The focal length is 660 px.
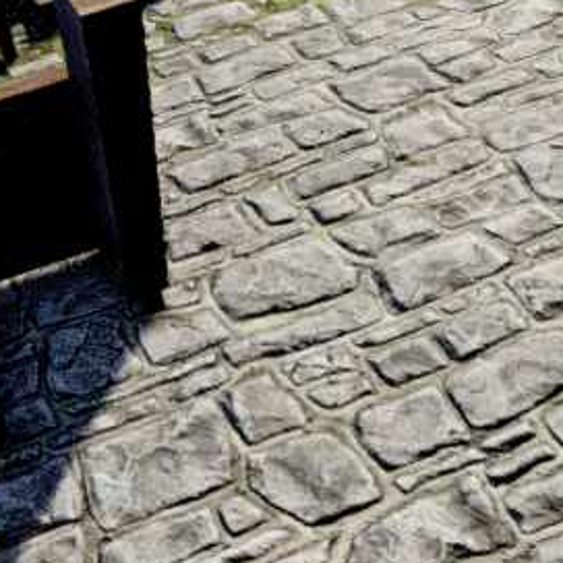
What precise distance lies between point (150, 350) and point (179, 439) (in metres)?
0.67

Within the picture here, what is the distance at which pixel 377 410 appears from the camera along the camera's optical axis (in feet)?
12.5

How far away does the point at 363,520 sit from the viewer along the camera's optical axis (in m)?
3.34

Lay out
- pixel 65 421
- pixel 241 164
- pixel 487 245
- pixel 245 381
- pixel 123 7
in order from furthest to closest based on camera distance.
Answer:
pixel 241 164 → pixel 487 245 → pixel 245 381 → pixel 65 421 → pixel 123 7

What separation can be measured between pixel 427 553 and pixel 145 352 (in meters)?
1.92

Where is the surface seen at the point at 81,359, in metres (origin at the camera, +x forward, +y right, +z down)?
(3.93, -1.23, 0.47)

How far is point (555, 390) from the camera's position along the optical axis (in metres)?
3.99

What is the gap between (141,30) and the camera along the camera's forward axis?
319 cm

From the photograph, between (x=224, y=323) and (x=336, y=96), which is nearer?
(x=224, y=323)

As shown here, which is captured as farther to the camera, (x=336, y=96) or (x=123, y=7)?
(x=336, y=96)

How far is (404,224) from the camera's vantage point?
16.0 feet

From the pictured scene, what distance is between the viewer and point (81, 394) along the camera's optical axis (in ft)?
12.3

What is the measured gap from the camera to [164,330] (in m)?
4.12

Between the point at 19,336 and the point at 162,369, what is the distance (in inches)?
38.5

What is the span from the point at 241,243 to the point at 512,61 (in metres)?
2.95

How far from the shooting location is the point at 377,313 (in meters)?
4.31

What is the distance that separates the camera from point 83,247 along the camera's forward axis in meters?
4.53

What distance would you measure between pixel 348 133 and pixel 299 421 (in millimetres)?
2639

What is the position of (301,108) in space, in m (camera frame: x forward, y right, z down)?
(5.78, 0.09, -1.31)

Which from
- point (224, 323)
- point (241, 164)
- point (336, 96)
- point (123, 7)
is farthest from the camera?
point (336, 96)

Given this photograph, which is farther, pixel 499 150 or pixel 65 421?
pixel 499 150

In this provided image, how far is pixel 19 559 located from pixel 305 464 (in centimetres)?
159

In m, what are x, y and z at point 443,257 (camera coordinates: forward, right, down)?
(4.68, 0.99, -0.10)
